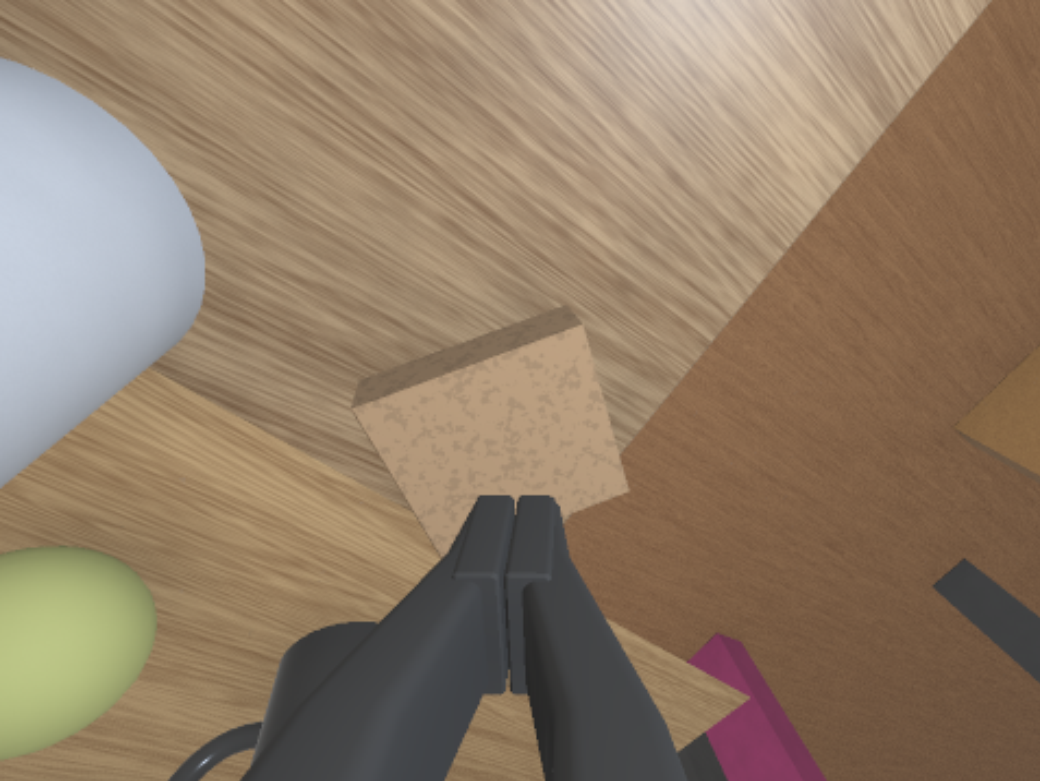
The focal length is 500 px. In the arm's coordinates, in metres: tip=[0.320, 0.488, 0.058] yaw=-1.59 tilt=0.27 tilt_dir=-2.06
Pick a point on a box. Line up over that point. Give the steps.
Box: pixel (493, 424)
Spot straight below the gripper: (485, 397)
Offset right in the image ≈ 0.002 m
Offset up in the image ≈ -0.010 m
Image right, in the arm's axes = (cos(yaw), sin(yaw)) = (cos(-1.59), sin(-1.59)) = (-0.019, -1.000)
Image up, in the arm's axes = (-sin(yaw), cos(yaw)) = (1.000, -0.019)
Move = offset right * image right + offset up * image up = 0.002 * (-0.019, -1.000) + (-0.010) * (1.000, -0.019) = (-0.010, -0.002) m
New position = tip + move = (0.320, 0.488) + (-0.010, -0.002) = (0.310, 0.486) m
Length of the move = sqrt((-0.010)^2 + (-0.002)^2) = 0.010 m
Lined up before moving (within 0.02 m)? 0.010 < 0.02, so yes
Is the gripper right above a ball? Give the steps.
Ball: pixel (66, 642)
Spot straight below the gripper: (485, 397)
Offset right in the image ≈ -0.126 m
Offset up in the image ≈ -0.053 m
Image right, in the arm's axes = (cos(yaw), sin(yaw)) = (cos(-1.59), sin(-1.59)) = (-0.019, -1.000)
Image up, in the arm's axes = (-sin(yaw), cos(yaw)) = (1.000, -0.019)
Move = offset right * image right + offset up * image up = -0.126 * (-0.019, -1.000) + (-0.053) * (1.000, -0.019) = (-0.051, 0.127) m
New position = tip + move = (0.320, 0.488) + (-0.051, 0.127) = (0.269, 0.615) m
Length of the move = sqrt((-0.051)^2 + 0.127^2) = 0.137 m
Lined up (within 0.02 m)? 0.137 >= 0.02, so no
